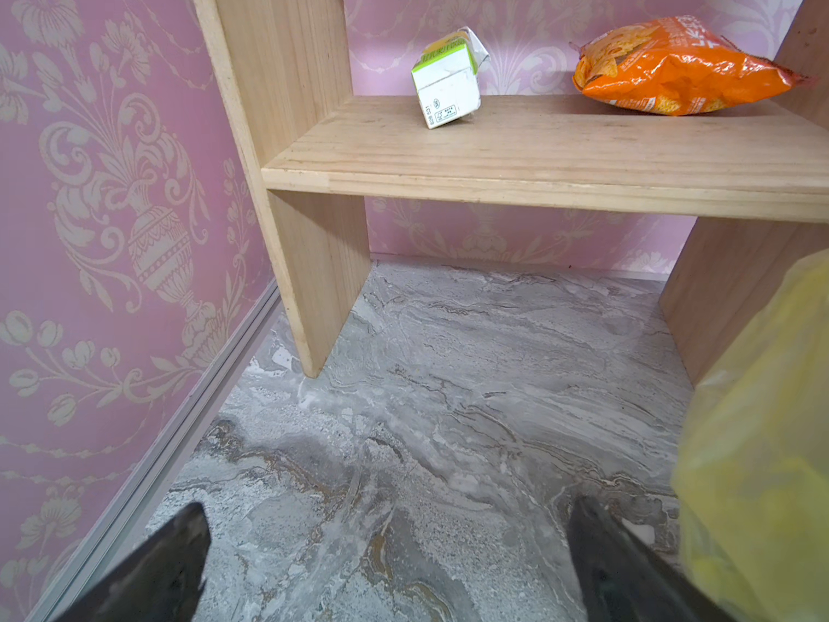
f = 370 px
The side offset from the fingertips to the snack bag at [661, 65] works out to 19.3 centimeters right.
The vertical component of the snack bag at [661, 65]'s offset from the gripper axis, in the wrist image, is 11.4 centimeters up.
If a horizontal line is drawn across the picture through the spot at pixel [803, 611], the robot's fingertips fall above it.
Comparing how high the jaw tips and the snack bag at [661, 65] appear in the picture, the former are lower.
